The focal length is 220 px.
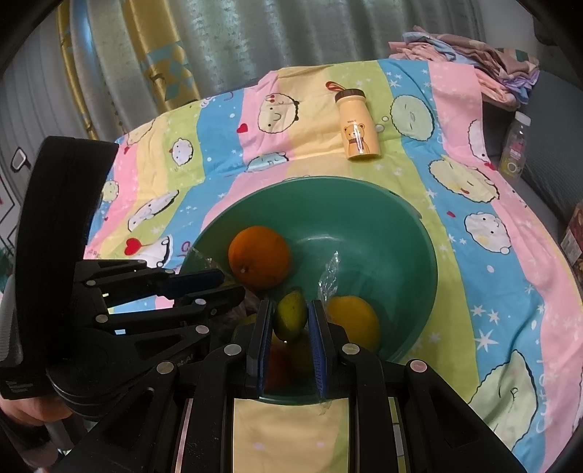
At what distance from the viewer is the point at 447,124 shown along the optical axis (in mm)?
360

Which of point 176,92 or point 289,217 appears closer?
point 289,217

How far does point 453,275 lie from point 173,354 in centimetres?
26.0

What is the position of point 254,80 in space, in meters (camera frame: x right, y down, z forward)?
(-0.093, -0.456, 0.477)

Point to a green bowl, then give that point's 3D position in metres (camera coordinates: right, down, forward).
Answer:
[364, 218], at (0.076, -0.030, 0.217)

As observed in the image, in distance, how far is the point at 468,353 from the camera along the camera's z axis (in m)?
0.140

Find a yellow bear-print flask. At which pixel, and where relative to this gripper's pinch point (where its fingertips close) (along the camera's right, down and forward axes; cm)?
[357, 126], offset (12.3, -26.1, 22.5)

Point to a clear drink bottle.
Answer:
(516, 146)

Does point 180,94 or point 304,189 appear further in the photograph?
point 180,94

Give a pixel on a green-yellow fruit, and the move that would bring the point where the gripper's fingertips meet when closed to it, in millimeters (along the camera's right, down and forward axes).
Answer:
[290, 315], offset (0, -1, -14)

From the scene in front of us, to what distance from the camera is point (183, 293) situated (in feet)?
0.497

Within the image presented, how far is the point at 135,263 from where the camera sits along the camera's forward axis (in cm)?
14.3

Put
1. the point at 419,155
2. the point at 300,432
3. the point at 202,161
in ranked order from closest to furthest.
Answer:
the point at 300,432, the point at 419,155, the point at 202,161

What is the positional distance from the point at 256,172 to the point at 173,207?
0.660 ft

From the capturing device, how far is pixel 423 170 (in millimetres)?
343

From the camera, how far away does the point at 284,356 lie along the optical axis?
4.91 inches

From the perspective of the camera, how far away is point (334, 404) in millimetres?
146

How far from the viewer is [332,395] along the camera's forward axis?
0.067 m

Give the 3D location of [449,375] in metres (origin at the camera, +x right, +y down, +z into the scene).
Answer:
(0.138, 0.109, 0.134)

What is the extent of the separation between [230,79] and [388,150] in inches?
29.13

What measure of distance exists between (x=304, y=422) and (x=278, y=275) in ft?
0.453
